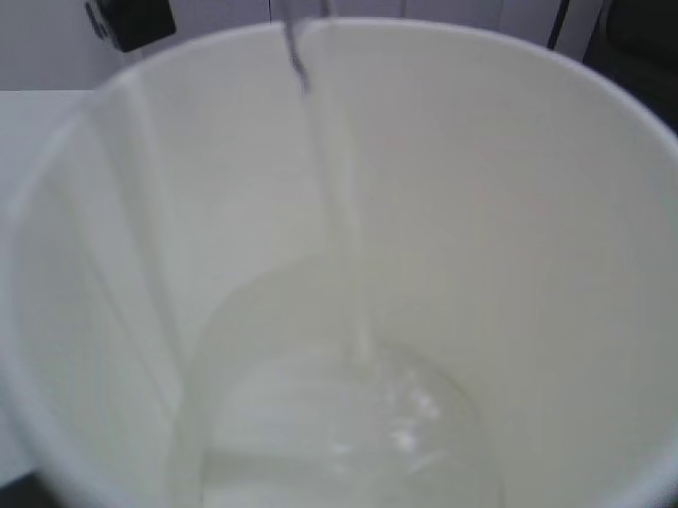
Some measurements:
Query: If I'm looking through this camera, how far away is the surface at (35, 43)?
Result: 53.4 cm from the camera.
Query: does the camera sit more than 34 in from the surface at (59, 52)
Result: no
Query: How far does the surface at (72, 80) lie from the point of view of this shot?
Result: About 55.9 cm.
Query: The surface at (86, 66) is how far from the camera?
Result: That's 55.1 cm.
